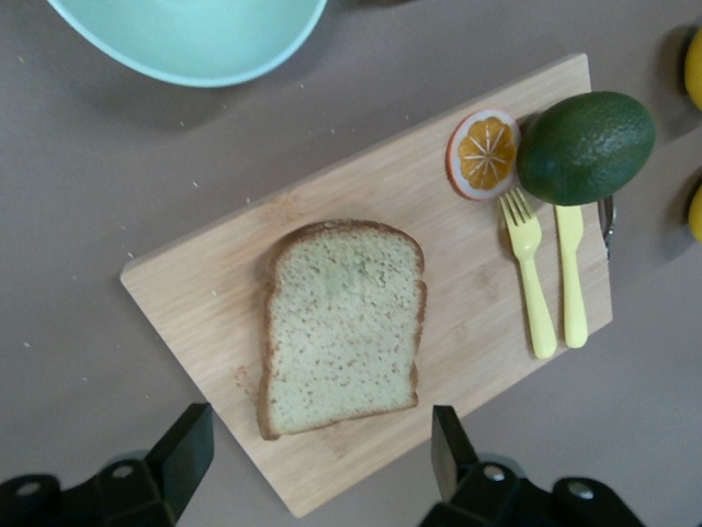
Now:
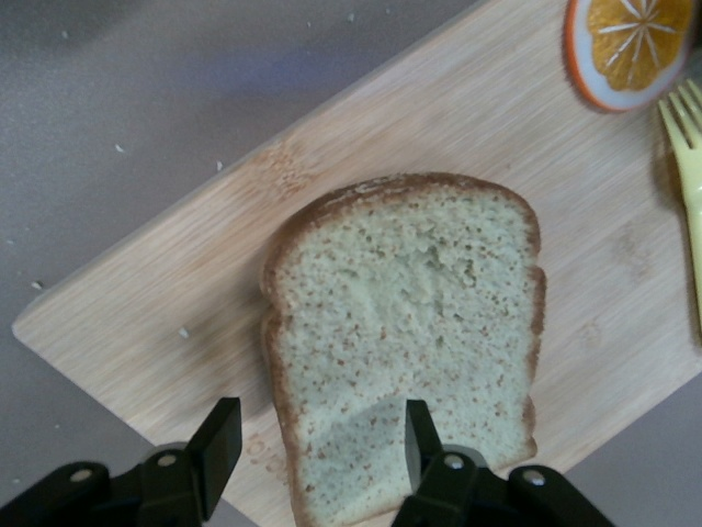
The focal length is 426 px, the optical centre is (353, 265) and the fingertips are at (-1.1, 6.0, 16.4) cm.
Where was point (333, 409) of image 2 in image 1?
[295, 350]
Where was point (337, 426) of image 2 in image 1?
[296, 361]
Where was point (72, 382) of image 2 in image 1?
[144, 314]
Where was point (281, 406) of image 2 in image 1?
[265, 343]
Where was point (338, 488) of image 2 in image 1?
[290, 404]
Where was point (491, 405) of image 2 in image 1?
[390, 364]
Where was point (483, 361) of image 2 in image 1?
[386, 334]
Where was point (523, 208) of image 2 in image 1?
[415, 246]
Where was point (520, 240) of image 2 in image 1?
[412, 264]
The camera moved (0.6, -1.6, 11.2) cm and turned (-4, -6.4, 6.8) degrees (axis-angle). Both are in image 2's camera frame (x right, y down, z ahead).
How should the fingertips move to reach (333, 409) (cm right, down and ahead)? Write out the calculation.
Match in image 1: (295, 350)
Lens distortion: small
With the camera's turn undone = (295, 350) rotated by (4, 6.4, -6.8) degrees = (352, 322)
Shift in y = 322 - 409 = -87 px
Pixels from centre = 322 - 265 = 57 px
Depth = (focal length * move down - pixels from centre * move ahead) / shift = (426 * (-1.6) - 57 * 11.2) / (-87) = (-681.6 - 638.4) / (-87) = -1320 / (-87) = 15.2 cm
Right of the camera = (x - centre x) * depth / focal length = (333 - 353) * 15.2 / 426 = -0.7 cm
Down from the camera = (y - centre y) * depth / focal length = (409 - 265) * 15.2 / 426 = 5.1 cm
From the fingertips = (right, down, depth) - fingertips = (-0.7, 5.1, 15.2) - (-1.1, 6.0, 16.4) = (0.4, -0.9, -1.2) cm
If I closed now, would that point be between the fingertips? yes
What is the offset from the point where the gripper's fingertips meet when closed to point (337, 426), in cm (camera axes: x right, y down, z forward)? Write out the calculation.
Match in image 1: (296, 361)
Lens distortion: small
With the camera's turn undone = (296, 361) rotated by (4, 6.4, -6.8) degrees = (354, 333)
Shift in y = 333 - 426 = -93 px
Pixels from centre = 333 - 265 = 68 px
Depth = (focal length * move down - pixels from centre * move ahead) / shift = (426 * (-1.6) - 68 * 11.2) / (-93) = (-681.6 - 761.6) / (-93) = -1443.2 / (-93) = 15.5 cm
Right of the camera = (x - centre x) * depth / focal length = (337 - 353) * 15.5 / 426 = -0.6 cm
Down from the camera = (y - centre y) * depth / focal length = (426 - 265) * 15.5 / 426 = 5.9 cm
From the fingertips = (right, down, depth) - fingertips = (-0.6, 5.9, 15.5) - (-1.1, 6.0, 16.4) = (0.5, -0.1, -0.9) cm
If I closed now, would that point be between the fingertips? yes
